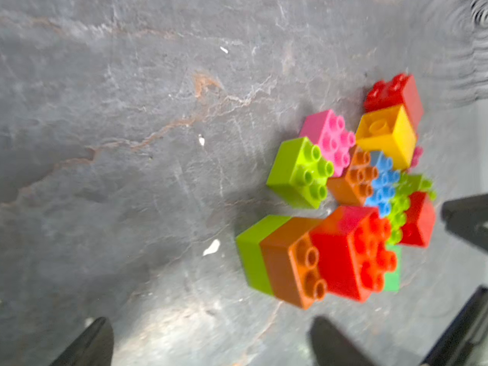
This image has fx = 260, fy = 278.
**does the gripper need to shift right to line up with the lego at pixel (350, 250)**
Yes

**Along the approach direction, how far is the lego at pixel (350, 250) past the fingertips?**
26mm

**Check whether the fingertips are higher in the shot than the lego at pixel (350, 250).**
No

